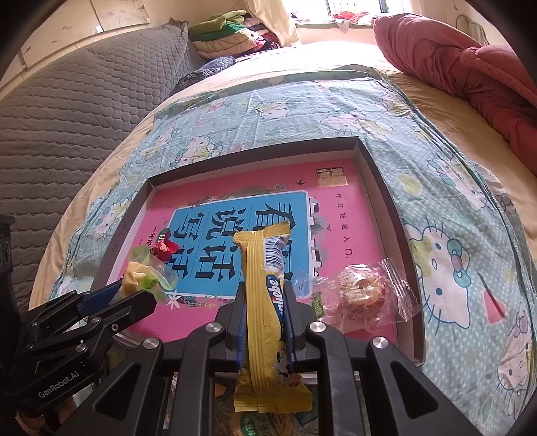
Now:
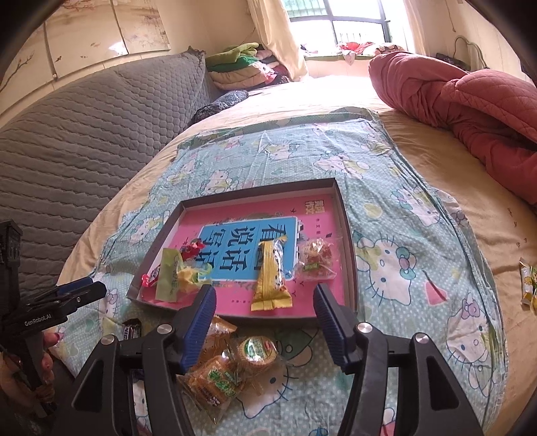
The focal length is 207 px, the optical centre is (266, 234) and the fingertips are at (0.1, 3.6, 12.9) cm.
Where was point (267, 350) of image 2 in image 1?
[278, 427]
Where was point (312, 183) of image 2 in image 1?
[325, 143]
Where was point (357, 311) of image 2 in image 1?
[423, 363]
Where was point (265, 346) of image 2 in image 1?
[275, 422]
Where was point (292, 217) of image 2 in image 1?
[301, 192]
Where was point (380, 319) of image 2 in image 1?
[437, 354]
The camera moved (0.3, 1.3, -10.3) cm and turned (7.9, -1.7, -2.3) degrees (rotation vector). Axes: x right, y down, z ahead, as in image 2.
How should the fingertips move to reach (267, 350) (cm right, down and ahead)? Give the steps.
In image 1: (278, 427)
Lens distortion: too large to triangulate
Depth by eye ≈ 16.6 cm
Right of the camera ≈ 0.1 cm
Down from the camera ≈ 10.5 cm
From the fingertips = (right, down, depth) − fingertips = (0.1, 10.5, 16.6) − (0.1, 3.6, 12.9) = (0.0, 6.9, 3.7) cm
Between the fingers? no
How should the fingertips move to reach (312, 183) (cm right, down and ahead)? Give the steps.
In image 1: (325, 143)
Lens distortion: too large to triangulate
Depth by eye ≈ 32.4 cm
Right of the camera ≈ 7.6 cm
Down from the camera ≈ -8.4 cm
From the fingertips = (right, down, depth) − fingertips = (7.6, -8.4, 32.4) − (0.1, 3.6, 12.9) = (7.5, -12.0, 19.5) cm
Between the fingers? no
